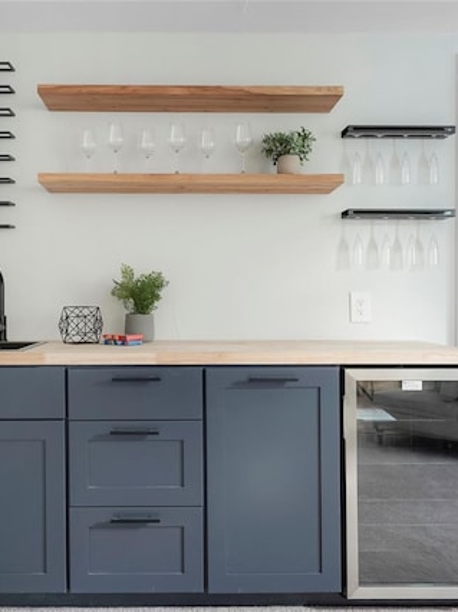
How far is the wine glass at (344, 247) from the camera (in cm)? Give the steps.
Opposite edges: (343, 224), (343, 270)
Physical size ≈ 21.5 cm
Size in pixels = 270 - 224 = 46 px
Focal length ≈ 590 px
Depth = focal length × physical size / size in pixels = 590 × 21.5 / 46 = 275.8 cm
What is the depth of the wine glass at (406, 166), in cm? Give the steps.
Opposite edges: (405, 151), (406, 184)
Physical size ≈ 15.7 cm
Size in pixels = √((406 - 405)² + (184 - 151)²) = 33 px
Depth = focal length × physical size / size in pixels = 590 × 15.7 / 33 = 280.7 cm
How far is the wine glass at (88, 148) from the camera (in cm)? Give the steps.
Opposite edges: (88, 129), (88, 171)
Physical size ≈ 18.5 cm
Size in pixels = 171 - 129 = 42 px
Depth = focal length × physical size / size in pixels = 590 × 18.5 / 42 = 259.9 cm
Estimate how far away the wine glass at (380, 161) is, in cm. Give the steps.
Opposite edges: (379, 143), (379, 184)
Physical size ≈ 19.4 cm
Size in pixels = 184 - 143 = 41 px
Depth = focal length × physical size / size in pixels = 590 × 19.4 / 41 = 279.2 cm
